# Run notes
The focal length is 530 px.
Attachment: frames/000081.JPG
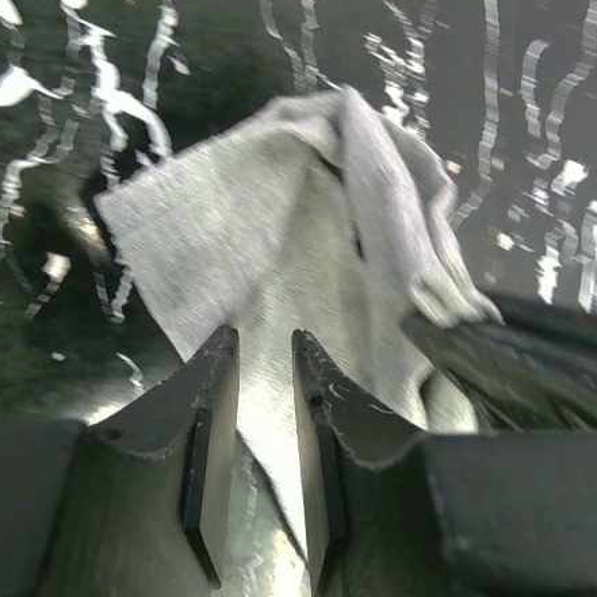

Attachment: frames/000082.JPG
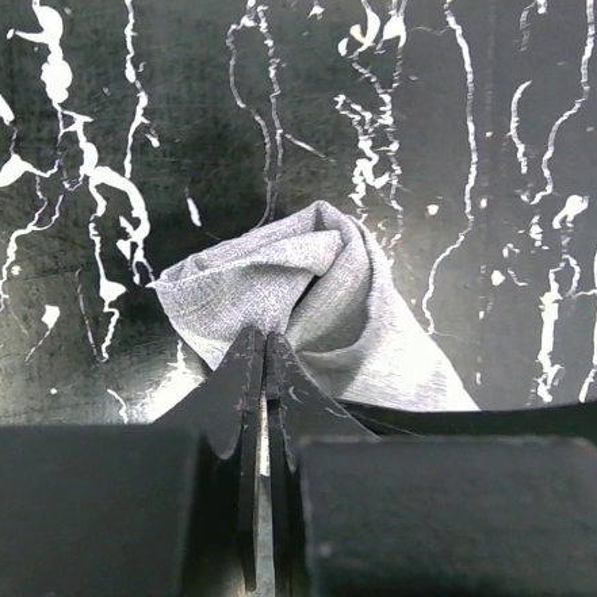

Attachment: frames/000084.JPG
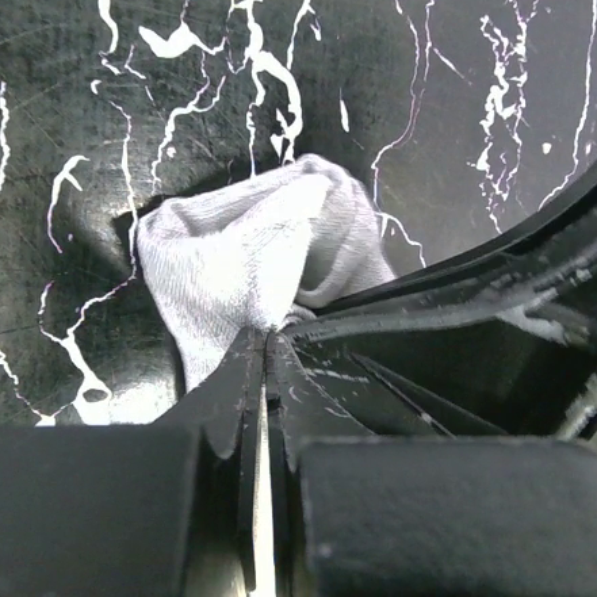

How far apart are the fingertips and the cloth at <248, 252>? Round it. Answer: about 3 cm
